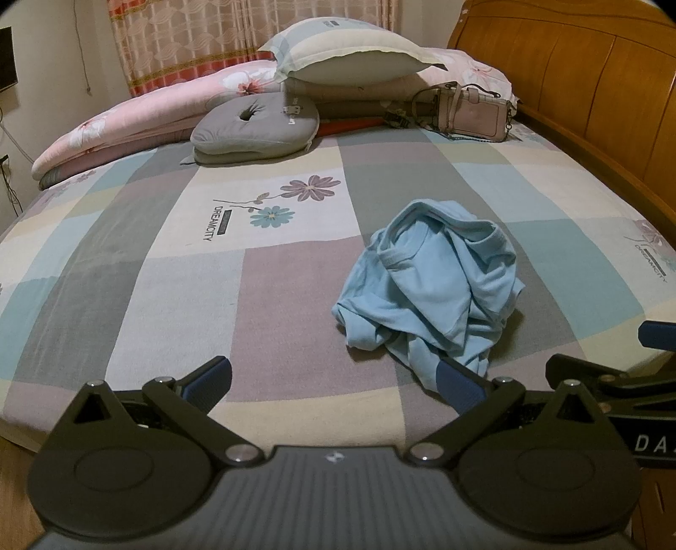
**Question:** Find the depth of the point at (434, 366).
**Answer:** 27.6 cm

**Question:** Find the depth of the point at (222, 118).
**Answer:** 69.8 cm

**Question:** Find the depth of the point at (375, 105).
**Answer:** 85.9 cm

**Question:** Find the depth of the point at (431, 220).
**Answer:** 34.2 cm

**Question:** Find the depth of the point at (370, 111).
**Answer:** 86.7 cm

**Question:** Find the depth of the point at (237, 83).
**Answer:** 77.8 cm

